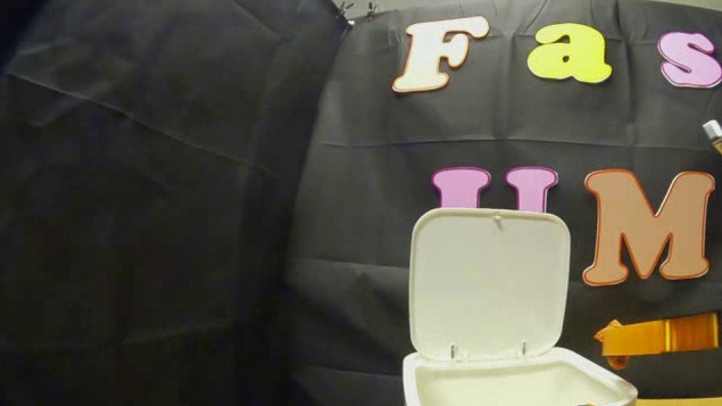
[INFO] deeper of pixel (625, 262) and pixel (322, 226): pixel (322, 226)
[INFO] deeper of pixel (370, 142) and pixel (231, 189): pixel (370, 142)
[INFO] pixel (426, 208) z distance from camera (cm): 86.7
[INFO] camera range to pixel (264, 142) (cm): 86.9
